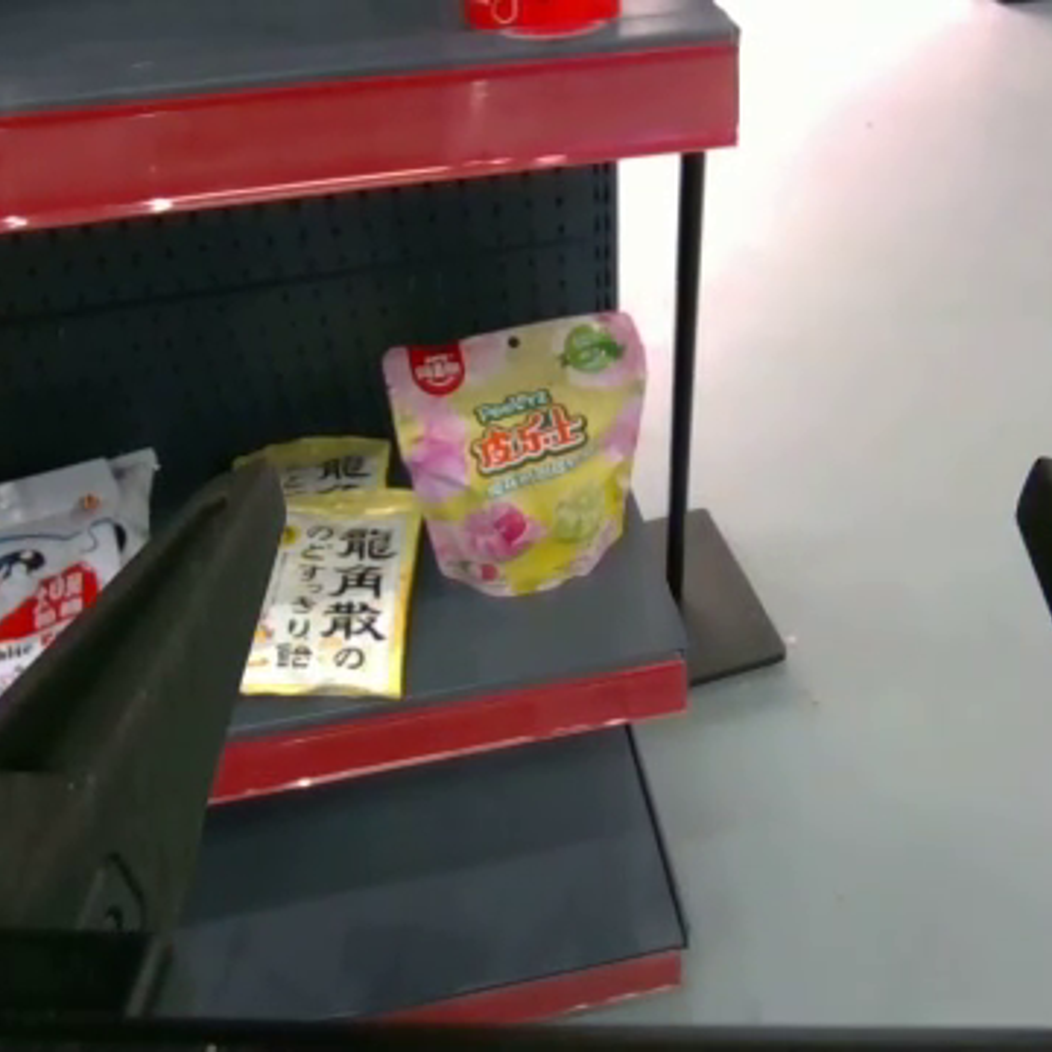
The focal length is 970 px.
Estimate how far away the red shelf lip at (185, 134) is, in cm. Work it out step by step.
Real span ~ 3.9 cm
Edges: (182, 96), (193, 206)
Apparent span = sqrt((193 - 182)**2 + (206 - 96)**2) = 111 px
Depth = focal length * real span / apparent span = 970 * 3.9 / 111 = 34.1 cm
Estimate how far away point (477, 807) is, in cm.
103.6
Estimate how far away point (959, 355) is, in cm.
182.6
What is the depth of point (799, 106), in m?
2.483
